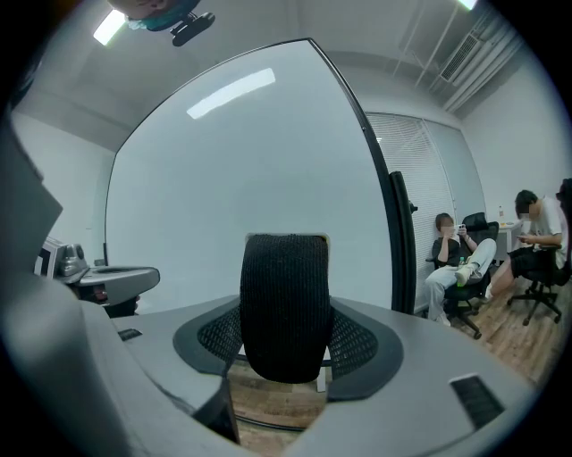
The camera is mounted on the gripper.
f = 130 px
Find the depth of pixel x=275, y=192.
Approximately 208 mm.
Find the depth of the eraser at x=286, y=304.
Approximately 81 mm.
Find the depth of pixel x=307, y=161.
Approximately 200 mm.
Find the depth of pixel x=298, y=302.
Approximately 80 mm.
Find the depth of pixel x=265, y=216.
Approximately 209 mm.
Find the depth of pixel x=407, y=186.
Approximately 1115 mm.
